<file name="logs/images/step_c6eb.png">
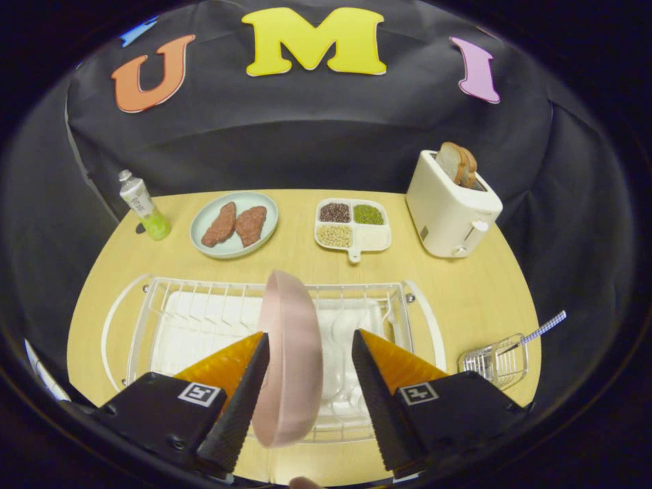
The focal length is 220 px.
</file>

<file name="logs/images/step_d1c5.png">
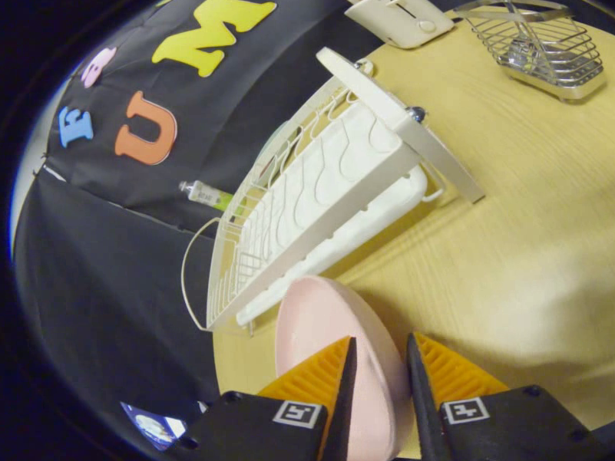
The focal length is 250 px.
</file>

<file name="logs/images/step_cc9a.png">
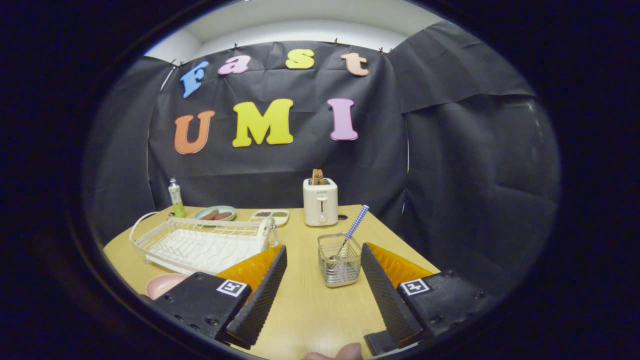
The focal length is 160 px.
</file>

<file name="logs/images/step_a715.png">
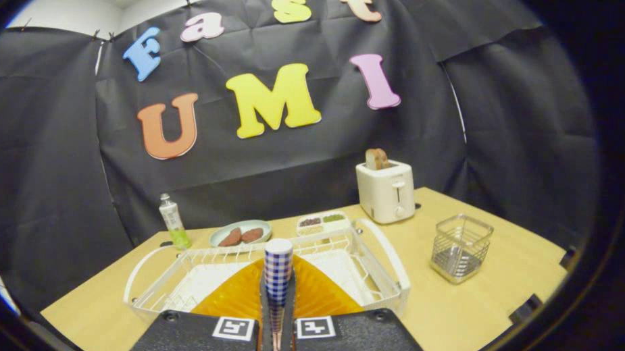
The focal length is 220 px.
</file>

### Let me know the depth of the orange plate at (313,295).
0.092 meters

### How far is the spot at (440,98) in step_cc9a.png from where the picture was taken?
0.530 meters

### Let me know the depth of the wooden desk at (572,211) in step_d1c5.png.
0.072 meters

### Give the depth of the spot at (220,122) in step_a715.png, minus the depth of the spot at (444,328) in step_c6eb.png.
0.477 meters

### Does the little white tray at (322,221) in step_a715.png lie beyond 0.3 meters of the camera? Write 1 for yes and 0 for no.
1

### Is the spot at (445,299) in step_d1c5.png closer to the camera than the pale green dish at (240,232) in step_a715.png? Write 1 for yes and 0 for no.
1

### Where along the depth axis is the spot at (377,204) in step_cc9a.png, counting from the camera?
0.956 meters

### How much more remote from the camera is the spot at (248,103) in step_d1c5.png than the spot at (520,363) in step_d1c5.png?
0.607 meters

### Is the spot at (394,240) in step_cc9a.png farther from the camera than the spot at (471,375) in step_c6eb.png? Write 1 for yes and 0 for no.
1

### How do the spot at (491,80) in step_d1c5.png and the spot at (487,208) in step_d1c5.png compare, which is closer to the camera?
the spot at (487,208) in step_d1c5.png

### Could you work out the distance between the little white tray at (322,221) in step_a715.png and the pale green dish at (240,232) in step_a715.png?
0.267 meters

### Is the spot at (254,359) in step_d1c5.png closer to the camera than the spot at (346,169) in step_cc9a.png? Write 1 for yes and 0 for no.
1

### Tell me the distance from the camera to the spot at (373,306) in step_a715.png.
0.197 meters

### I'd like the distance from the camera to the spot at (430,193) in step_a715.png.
0.705 meters

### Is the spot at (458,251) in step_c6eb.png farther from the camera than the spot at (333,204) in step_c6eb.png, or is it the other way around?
the spot at (333,204) in step_c6eb.png

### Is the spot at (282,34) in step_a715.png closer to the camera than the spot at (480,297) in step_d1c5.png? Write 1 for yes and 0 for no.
0

